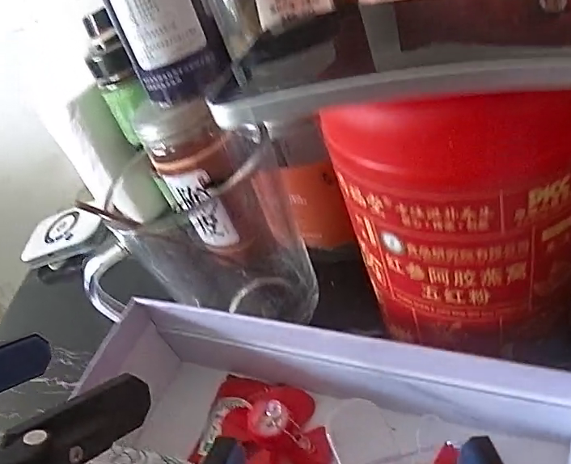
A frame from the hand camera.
### Let me know whether the surface at <171, 246> is farther from the camera than 200 millimeters. Write 1 for yes and 0 for no.
1

### Let me know whether the surface at <561, 318> is farther from the camera than 400 millimeters. Write 1 for yes and 0 for no.
0

### Let me know whether the surface at <157, 31> is farther from the camera than 500 millimeters. Write 1 for yes and 0 for no.
0

### Let me know whether the surface at <243, 405> is farther from the camera than 100 millimeters. Write 1 for yes and 0 for no.
1

### Let me know whether the surface at <45, 270> is farther from the camera than 1000 millimeters. Write 1 for yes and 0 for no.
0

### Let me know whether the surface at <170, 61> is farther from the camera than 100 millimeters. Write 1 for yes and 0 for no.
1

### How far are the surface at <170, 61> and the surface at <251, 247> from each other in mm? No need to be exact. Digits only.
118

### Give me the direct distance from the surface at <243, 405> to the surface at <171, 246>. I need it in mm. No need to be exact. Digits only.
91

